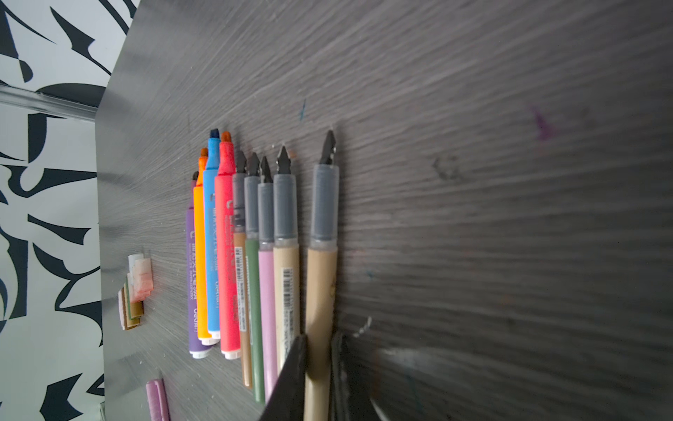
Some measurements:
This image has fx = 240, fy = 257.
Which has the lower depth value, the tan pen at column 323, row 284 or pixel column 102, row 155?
The tan pen at column 323, row 284
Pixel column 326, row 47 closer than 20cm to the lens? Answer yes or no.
Yes
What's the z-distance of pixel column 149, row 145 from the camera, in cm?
~28.3cm
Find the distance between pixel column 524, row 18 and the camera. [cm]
~5.9cm
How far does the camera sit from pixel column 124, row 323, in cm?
~33.6cm
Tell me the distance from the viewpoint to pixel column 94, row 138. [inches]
~25.4in
